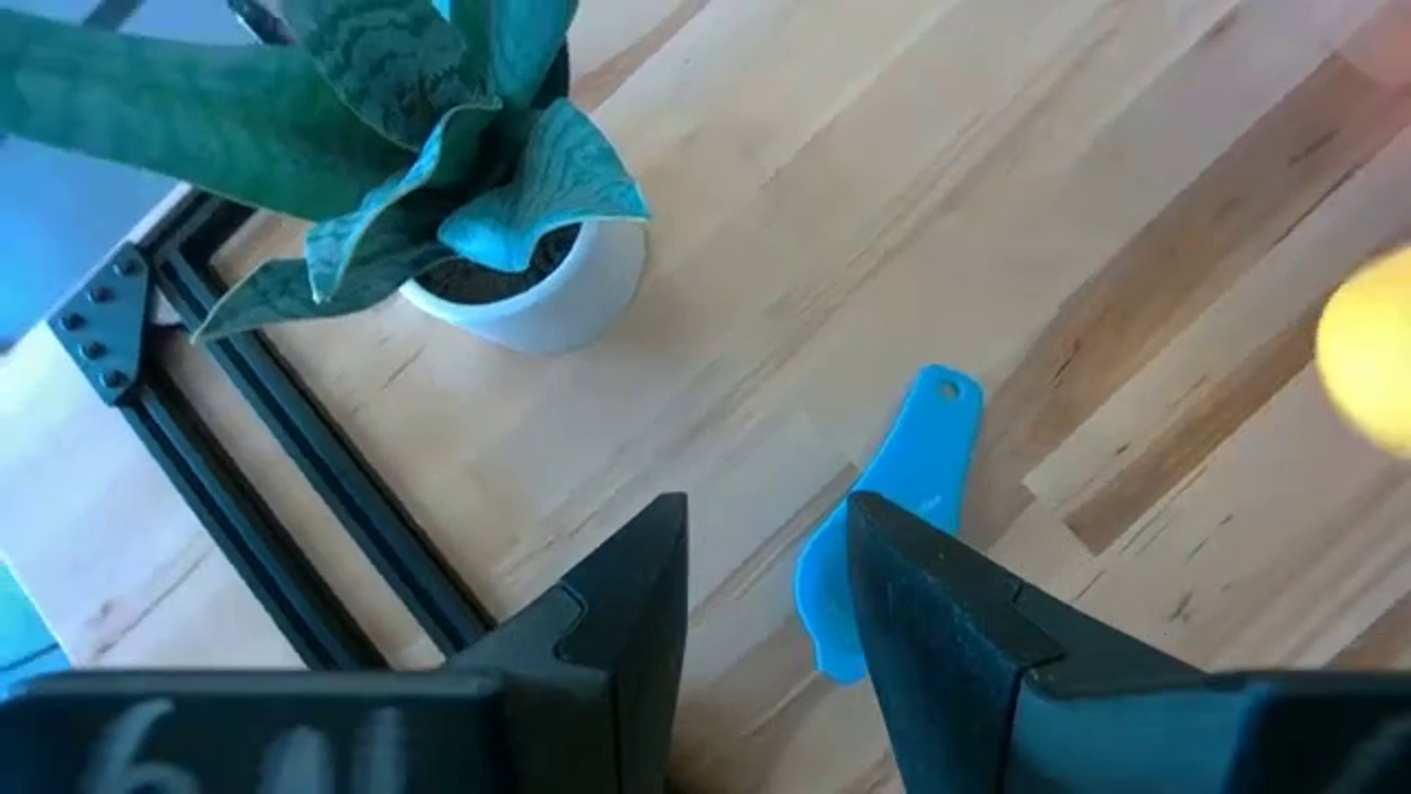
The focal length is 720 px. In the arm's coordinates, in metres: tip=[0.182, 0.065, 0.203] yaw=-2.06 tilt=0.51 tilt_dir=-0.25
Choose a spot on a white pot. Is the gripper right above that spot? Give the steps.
White pot: at (545, 320)
Where the gripper would land: (801, 515)
Offset right in the image ≈ -0.102 m
Offset up in the image ≈ 0.081 m
Image right, in the arm's axes = (cos(yaw), sin(yaw)) = (cos(-2.06), sin(-2.06)) = (-0.470, -0.883)
Image up, in the arm's axes = (-sin(yaw), cos(yaw)) = (0.883, -0.470)
Move = offset right * image right + offset up * image up = -0.102 * (-0.470, -0.883) + 0.081 * (0.883, -0.470) = (0.119, 0.052) m
Goal = tip + move = (0.182, 0.065) + (0.119, 0.052) = (0.301, 0.117) m
Length of the move = sqrt(0.119^2 + 0.052^2) = 0.130 m
Lined up (within 0.02 m)? 0.130 >= 0.02, so no
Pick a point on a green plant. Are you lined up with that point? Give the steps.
Green plant: at (375, 131)
Where the gripper would land: (801, 515)
Offset right in the image ≈ -0.128 m
Offset up in the image ≈ 0.122 m
Image right, in the arm's axes = (cos(yaw), sin(yaw)) = (cos(-2.06), sin(-2.06)) = (-0.470, -0.883)
Image up, in the arm's axes = (-sin(yaw), cos(yaw)) = (0.883, -0.470)
Move = offset right * image right + offset up * image up = -0.128 * (-0.470, -0.883) + 0.122 * (0.883, -0.470) = (0.168, 0.056) m
Goal = tip + move = (0.182, 0.065) + (0.168, 0.056) = (0.350, 0.121) m
Length of the move = sqrt(0.168^2 + 0.056^2) = 0.177 m
Lined up (within 0.02 m)? 0.177 >= 0.02, so no
